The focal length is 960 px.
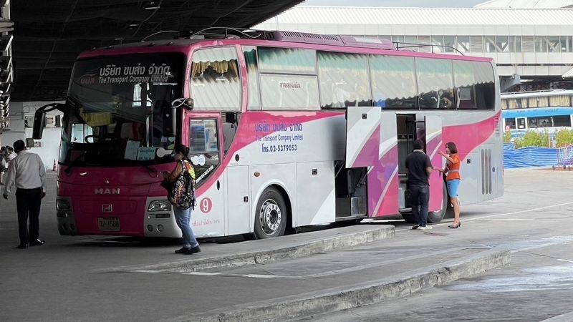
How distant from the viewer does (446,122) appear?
21.5 m

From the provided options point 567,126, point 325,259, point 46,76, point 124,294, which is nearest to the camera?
point 124,294

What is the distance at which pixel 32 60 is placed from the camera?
144 ft

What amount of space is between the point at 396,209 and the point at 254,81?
16.4 feet

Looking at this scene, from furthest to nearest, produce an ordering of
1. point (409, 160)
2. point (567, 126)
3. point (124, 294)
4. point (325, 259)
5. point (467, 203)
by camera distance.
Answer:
point (567, 126) > point (467, 203) > point (409, 160) > point (325, 259) > point (124, 294)

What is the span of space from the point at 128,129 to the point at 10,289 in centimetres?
482

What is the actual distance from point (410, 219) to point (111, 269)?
32.9 ft

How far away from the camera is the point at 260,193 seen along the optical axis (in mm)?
16625

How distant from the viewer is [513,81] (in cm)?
2759

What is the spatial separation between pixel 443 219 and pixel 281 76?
7.20 metres

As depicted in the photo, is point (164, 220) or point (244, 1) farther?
point (244, 1)

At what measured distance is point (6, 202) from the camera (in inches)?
1316

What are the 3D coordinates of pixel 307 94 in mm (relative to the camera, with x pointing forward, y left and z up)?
(17734, -388, 1218)

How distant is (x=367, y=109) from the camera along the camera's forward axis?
18.4 m

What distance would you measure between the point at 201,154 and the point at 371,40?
5.77 meters

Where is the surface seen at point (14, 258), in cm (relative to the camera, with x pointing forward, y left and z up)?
(1441, 406, -146)

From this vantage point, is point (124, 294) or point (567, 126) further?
point (567, 126)

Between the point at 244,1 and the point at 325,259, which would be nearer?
the point at 325,259

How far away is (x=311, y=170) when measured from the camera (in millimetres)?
17875

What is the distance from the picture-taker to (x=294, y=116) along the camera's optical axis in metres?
17.4

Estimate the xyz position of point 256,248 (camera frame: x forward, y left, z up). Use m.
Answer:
(14.53, 0.46, -1.32)

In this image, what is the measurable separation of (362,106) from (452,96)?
397 centimetres

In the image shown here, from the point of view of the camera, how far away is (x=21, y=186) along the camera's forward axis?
1588 cm
